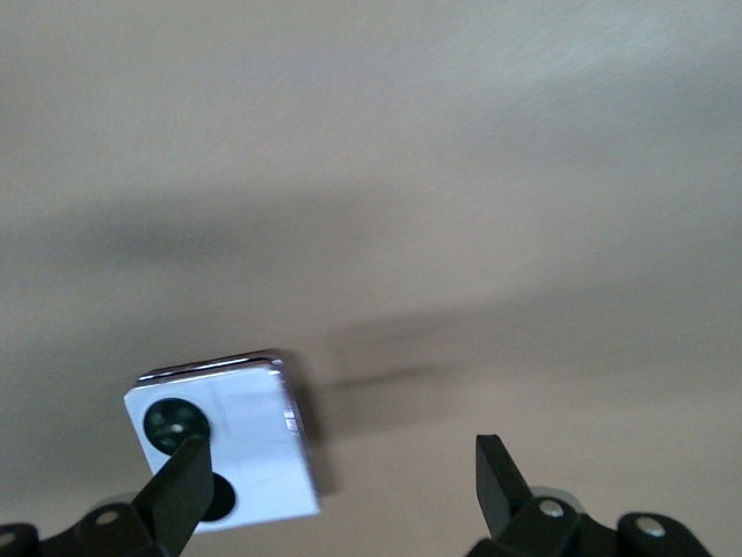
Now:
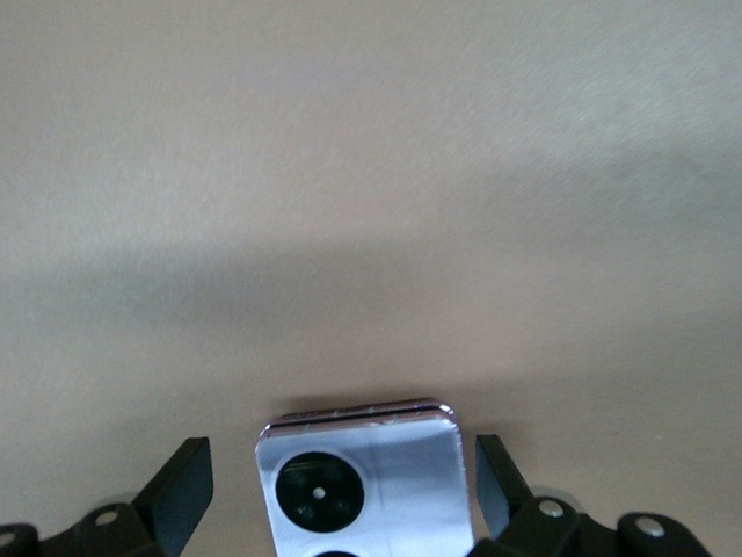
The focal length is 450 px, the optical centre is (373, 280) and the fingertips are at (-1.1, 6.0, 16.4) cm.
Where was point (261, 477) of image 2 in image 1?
[131, 419]
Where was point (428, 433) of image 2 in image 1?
[255, 379]
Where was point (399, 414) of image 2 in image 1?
[235, 365]
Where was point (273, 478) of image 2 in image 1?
[140, 419]
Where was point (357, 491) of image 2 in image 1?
[206, 427]
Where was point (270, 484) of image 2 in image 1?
[139, 424]
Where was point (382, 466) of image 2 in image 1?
[224, 407]
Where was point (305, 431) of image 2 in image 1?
[162, 383]
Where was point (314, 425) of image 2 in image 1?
[169, 378]
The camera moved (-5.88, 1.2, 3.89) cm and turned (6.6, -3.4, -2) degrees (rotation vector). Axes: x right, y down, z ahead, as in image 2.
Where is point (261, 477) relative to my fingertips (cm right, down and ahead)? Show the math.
In image 1: (131, 419)
Lens distortion: small
Without the rotation = (131, 419) rotated by (-6.6, 3.4, 2) degrees = (150, 465)
Disparity in x = 150 - 261 = -111 px
Pixels from centre = 150 - 373 = -223 px
Depth = (focal length * move right - pixels from centre * move ahead) / disparity = (450 * (-5.88) - (-223) * 3.89) / (-111) = (-2646 - (-867.47)) / (-111) = -1778.53 / (-111) = 16.0 cm
Right of the camera = (x - centre x) * depth / focal length = (261 - 373) * 16.0 / 450 = -4.0 cm
Down from the camera = (y - centre y) * depth / focal length = (477 - 280) * 16.0 / 450 = 7.0 cm
From the fingertips = (right, down, depth) - fingertips = (-4.0, 7.0, 16.0) - (-1.1, 6.0, 16.4) = (-2.9, 1.0, -0.4) cm
Between the fingers? maybe
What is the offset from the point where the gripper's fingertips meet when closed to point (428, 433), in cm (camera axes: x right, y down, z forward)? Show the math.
In image 1: (255, 379)
Lens distortion: small
Without the rotation = (255, 379) rotated by (-6.6, 3.4, 2) degrees = (276, 429)
Disparity in x = 276 - 428 = -152 px
Pixels from centre = 276 - 373 = -97 px
Depth = (focal length * move right - pixels from centre * move ahead) / disparity = (450 * (-5.88) - (-97) * 3.89) / (-152) = (-2646 - (-377.33)) / (-152) = -2268.67 / (-152) = 14.9 cm
Right of the camera = (x - centre x) * depth / focal length = (428 - 373) * 14.9 / 450 = 1.8 cm
Down from the camera = (y - centre y) * depth / focal length = (433 - 280) * 14.9 / 450 = 5.1 cm
From the fingertips = (right, down, depth) - fingertips = (1.8, 5.1, 14.9) - (-1.1, 6.0, 16.4) = (2.9, -0.9, -1.5) cm
Between the fingers? maybe
